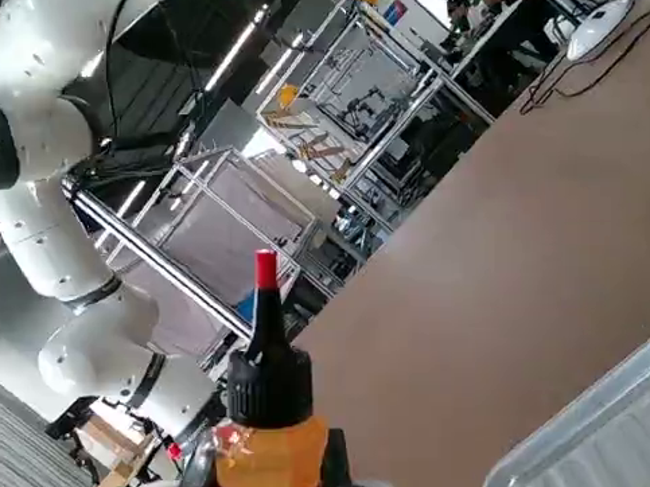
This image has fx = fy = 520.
Q: Tell me the distance from the viewpoint to the spot at [264, 437].
A: 124 mm
Q: Tell me the distance from the viewpoint to the spot at [206, 384].
A: 834 mm
Q: Tell me the distance from the viewpoint to the spot at [288, 445].
A: 123 mm
Q: Tell me the distance from the viewpoint to the spot at [618, 408].
A: 329 mm
Q: Tell me the distance from the viewpoint to the spot at [61, 18].
A: 577 mm
Q: Tell me the distance from the viewpoint to the spot at [206, 396].
A: 818 mm
Q: Range to the spot at [591, 237]?
A: 522 mm
Q: How far does the spot at [618, 408] sit from the spot at [591, 237]?
A: 236 mm
